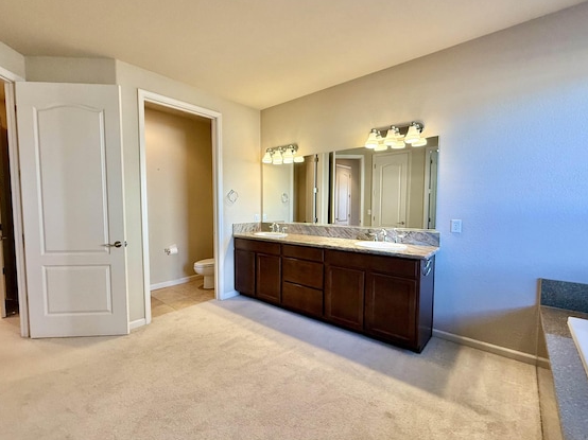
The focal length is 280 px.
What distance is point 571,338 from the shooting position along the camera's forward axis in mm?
1677

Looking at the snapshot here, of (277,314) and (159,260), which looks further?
(159,260)

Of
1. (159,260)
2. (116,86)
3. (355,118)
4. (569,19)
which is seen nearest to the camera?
(569,19)

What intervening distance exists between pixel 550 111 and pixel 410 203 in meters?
1.19

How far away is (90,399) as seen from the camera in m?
1.77

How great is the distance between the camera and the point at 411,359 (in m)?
2.31

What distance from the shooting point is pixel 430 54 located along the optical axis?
2.63 metres

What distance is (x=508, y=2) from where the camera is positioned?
77.4 inches

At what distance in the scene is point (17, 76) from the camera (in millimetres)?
2422

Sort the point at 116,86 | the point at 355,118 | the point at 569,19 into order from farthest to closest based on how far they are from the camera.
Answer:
the point at 355,118 > the point at 116,86 > the point at 569,19

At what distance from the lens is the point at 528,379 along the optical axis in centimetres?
208

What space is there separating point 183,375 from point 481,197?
9.09 feet

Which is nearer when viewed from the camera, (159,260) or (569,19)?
(569,19)

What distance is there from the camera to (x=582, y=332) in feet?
5.48

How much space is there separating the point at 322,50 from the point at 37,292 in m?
3.36

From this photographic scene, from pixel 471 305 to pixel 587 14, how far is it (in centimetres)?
226

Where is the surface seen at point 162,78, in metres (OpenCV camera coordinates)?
(-1.41, -1.51, 2.99)

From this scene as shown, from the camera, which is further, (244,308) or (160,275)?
(160,275)

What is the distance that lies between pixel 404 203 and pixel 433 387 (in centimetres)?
163

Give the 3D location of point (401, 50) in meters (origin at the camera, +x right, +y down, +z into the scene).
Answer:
(0.94, -1.49, 2.53)

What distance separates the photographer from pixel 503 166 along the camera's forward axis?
7.65 feet

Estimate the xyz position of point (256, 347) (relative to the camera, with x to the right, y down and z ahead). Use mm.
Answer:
(-339, 1130, 2482)

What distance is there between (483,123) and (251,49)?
2067mm
